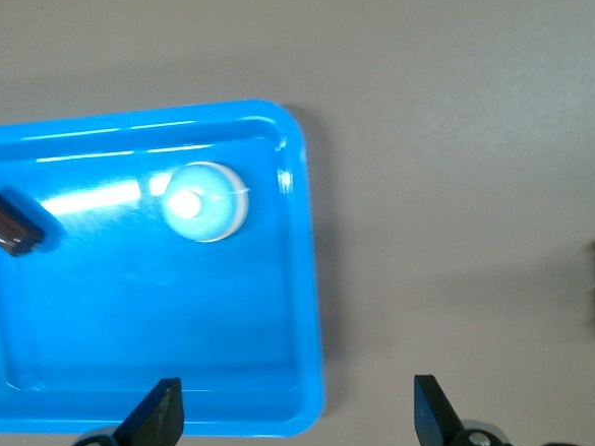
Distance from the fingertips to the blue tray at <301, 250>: 0.136 meters.
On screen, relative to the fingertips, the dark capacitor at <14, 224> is higher.
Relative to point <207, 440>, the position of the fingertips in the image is higher.
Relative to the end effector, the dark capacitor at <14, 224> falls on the left.
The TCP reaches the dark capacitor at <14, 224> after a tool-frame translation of 0.245 meters to the left, 0.054 meters up and 0.171 meters forward.
